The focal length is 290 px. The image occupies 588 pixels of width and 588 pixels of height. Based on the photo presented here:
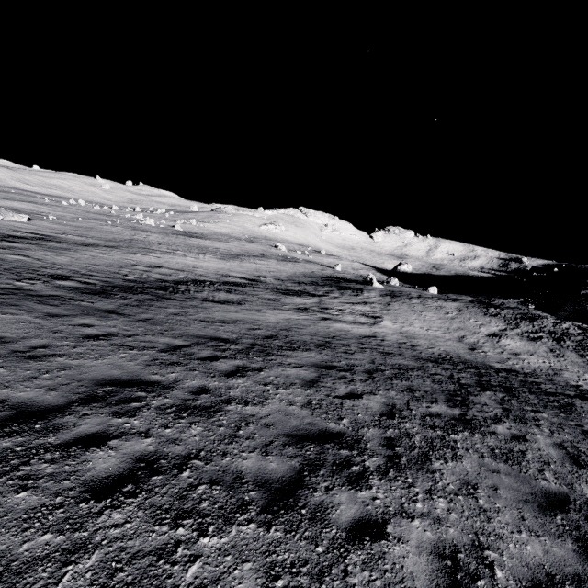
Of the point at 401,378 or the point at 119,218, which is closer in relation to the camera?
the point at 401,378

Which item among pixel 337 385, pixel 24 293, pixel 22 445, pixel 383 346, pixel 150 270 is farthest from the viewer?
pixel 150 270

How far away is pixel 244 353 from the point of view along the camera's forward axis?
31.1ft

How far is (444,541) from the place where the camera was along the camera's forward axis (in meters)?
3.85

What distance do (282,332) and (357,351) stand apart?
3353mm

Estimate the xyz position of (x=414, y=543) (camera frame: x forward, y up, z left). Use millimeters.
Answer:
(3734, -3168, -1535)

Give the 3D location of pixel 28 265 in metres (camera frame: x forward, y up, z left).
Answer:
(15.48, 1.48, 14.00)

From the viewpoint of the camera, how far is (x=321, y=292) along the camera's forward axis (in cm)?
2705

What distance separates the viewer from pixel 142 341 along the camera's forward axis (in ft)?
28.6

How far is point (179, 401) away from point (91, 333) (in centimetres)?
446

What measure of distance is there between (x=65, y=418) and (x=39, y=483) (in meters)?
1.40

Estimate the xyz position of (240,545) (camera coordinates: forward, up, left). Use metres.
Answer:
(3.26, -2.79, 0.60)

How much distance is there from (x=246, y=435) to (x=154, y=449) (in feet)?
4.95

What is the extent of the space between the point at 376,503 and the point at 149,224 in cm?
7035

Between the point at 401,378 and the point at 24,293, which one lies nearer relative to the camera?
the point at 401,378

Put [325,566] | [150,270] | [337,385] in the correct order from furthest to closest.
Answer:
[150,270]
[337,385]
[325,566]

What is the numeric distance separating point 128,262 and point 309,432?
73.4 ft

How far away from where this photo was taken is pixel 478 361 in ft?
49.8

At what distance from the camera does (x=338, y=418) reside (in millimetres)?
6520

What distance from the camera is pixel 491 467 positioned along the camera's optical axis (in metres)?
5.83

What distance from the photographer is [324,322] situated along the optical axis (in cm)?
1717

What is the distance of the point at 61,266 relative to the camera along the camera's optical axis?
16969 millimetres

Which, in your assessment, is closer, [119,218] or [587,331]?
[587,331]
